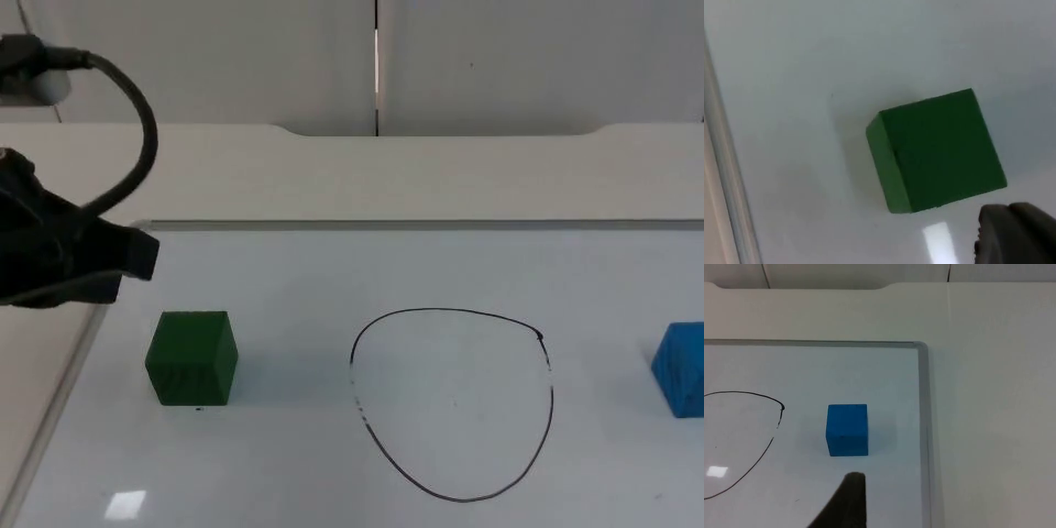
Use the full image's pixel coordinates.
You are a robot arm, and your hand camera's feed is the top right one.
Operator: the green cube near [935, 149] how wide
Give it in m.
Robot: It's about 0.065 m across.
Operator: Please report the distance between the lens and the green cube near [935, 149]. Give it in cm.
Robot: About 21.0 cm.
